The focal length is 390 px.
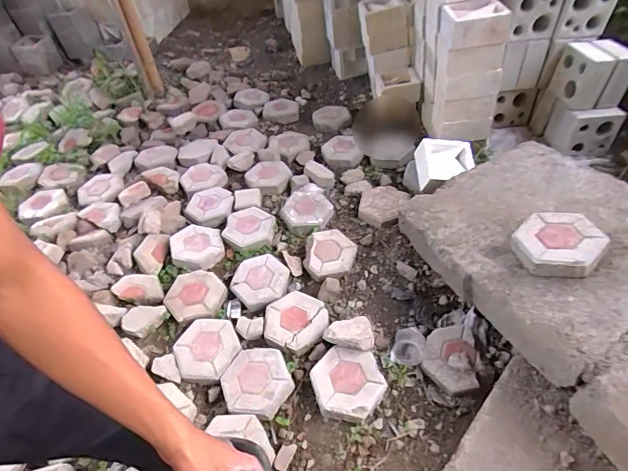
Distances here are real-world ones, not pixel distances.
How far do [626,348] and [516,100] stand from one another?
1.42 m

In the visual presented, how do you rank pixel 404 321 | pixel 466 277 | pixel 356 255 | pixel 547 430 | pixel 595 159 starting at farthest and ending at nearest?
pixel 595 159 → pixel 356 255 → pixel 404 321 → pixel 466 277 → pixel 547 430

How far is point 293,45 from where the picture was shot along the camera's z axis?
255.7 cm

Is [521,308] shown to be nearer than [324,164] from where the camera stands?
Yes

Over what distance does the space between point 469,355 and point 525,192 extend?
0.59 metres

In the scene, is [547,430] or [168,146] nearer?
[547,430]

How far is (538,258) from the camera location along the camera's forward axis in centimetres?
106.9

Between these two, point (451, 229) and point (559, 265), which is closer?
point (559, 265)

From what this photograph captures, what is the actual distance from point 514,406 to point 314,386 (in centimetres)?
53.0

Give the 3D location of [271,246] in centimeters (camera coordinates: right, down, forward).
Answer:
(-16.9, 4.2, 155.6)

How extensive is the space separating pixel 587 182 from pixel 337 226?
0.87 m

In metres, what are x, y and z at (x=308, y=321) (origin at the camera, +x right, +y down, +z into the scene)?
(-0.019, 0.282, 1.275)

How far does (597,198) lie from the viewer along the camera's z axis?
4.036ft

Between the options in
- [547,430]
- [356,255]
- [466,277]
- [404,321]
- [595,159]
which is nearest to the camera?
[547,430]

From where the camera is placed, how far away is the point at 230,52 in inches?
104.52

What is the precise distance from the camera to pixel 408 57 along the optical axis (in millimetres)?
1984

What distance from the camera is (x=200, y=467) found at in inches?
17.60

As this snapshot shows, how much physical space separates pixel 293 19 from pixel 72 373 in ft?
8.29

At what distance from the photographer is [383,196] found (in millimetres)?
1635

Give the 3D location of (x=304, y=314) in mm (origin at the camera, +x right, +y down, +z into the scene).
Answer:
(-33, 260, 1295)

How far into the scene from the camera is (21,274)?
0.33 m

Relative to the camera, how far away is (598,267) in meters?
1.04

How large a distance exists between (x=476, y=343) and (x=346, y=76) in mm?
1891
